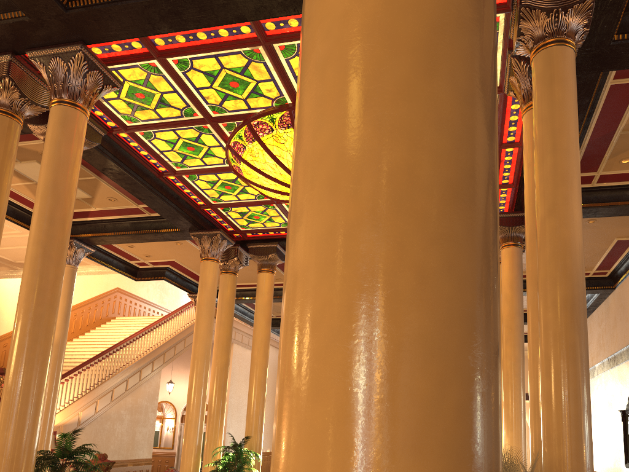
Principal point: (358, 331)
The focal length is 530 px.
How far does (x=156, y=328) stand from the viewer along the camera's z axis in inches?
636

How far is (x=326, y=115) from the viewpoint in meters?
0.80

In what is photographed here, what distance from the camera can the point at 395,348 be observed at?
27.2 inches

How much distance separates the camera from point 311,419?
711 mm

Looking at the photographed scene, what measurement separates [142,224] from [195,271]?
3.38m

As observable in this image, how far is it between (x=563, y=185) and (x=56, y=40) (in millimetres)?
5067

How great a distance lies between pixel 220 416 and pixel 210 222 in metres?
3.79

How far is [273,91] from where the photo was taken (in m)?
6.45

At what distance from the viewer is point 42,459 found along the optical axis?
213 inches

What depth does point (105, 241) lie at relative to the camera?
10883 millimetres

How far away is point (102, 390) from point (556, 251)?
12756 millimetres

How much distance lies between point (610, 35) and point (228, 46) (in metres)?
3.82

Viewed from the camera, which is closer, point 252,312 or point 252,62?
point 252,62

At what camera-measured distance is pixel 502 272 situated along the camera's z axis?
29.7 feet

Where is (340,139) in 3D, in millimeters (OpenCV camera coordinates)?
(-27, -277, 772)

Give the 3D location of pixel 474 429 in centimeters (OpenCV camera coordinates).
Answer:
(16, 13, 71)

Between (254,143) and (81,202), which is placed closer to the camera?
(254,143)

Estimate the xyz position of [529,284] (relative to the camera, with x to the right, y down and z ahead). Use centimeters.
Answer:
(161, -44, 498)

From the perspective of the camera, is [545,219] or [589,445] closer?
[589,445]

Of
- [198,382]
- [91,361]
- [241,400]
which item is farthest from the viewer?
[241,400]

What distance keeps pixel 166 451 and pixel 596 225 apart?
17668 mm

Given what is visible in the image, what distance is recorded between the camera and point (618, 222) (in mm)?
10026

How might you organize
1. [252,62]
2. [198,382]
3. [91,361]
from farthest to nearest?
[91,361] > [198,382] > [252,62]
